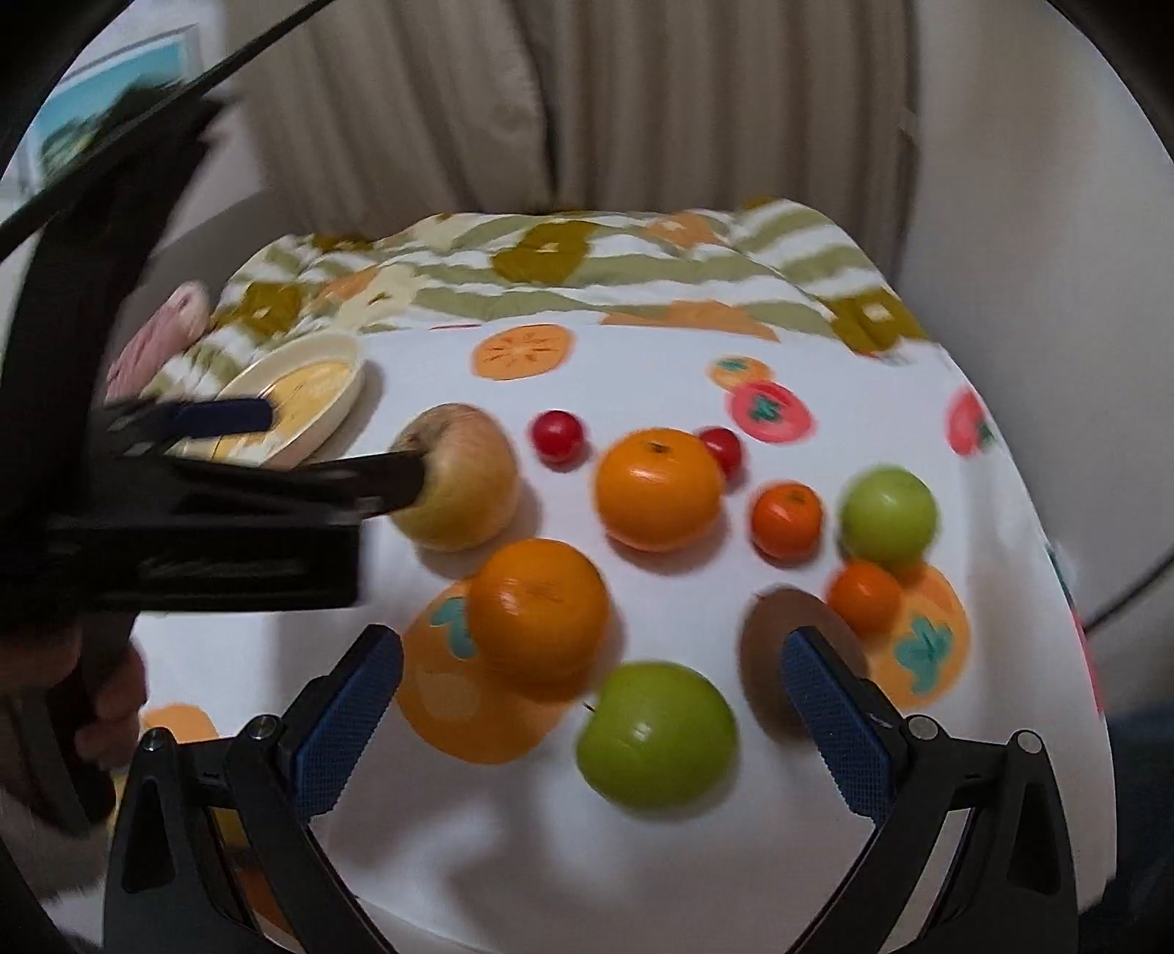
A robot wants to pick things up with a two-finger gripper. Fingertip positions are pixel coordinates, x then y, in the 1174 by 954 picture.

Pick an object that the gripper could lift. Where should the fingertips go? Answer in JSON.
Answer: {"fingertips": [[519, 470], [596, 423]]}

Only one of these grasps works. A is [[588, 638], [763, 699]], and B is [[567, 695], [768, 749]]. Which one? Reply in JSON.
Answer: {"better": "B", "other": "slips"}

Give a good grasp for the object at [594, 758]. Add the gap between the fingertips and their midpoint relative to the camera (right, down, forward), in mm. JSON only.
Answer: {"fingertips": [[568, 709], [752, 774]], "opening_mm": 74, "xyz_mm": [26, 88, 145]}

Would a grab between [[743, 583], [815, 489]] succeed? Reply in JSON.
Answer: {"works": true}

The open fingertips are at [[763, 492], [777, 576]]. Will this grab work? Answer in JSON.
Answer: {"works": true}

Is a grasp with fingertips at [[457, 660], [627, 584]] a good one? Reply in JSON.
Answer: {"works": true}

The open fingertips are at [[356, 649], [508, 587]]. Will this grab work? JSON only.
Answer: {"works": false, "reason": "finger_hits_object"}

